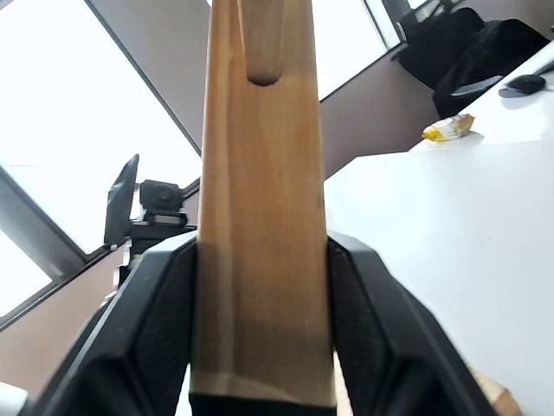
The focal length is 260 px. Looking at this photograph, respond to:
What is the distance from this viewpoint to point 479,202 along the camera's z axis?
394 mm

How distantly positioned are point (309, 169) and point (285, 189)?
11 mm

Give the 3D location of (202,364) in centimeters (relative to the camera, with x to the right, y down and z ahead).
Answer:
(-1.9, 4.2, 7.8)

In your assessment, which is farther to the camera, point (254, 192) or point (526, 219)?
point (526, 219)

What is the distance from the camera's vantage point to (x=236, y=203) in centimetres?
8.6

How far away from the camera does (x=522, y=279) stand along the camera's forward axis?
0.265m

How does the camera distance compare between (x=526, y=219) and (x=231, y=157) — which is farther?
(x=526, y=219)

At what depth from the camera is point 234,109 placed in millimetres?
92

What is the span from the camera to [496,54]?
121.1 cm

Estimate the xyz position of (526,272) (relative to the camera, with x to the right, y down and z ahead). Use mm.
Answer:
(266, 51, 269)

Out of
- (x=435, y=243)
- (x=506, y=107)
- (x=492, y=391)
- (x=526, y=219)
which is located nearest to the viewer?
(x=492, y=391)

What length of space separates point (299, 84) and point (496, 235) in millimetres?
367

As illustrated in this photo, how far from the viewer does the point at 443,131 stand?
2.034 feet

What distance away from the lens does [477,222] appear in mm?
365

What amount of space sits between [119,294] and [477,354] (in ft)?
0.986

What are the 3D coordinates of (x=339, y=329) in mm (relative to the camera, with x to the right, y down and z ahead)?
(21, 31, 75)

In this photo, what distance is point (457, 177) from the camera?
485mm

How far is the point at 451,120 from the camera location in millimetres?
610

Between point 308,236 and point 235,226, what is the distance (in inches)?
0.94

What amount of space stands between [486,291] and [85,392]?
0.353m

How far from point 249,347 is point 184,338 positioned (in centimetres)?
1.9

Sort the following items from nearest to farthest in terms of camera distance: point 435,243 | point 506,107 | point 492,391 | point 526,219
point 492,391
point 526,219
point 435,243
point 506,107

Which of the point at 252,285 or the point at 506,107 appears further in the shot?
the point at 506,107
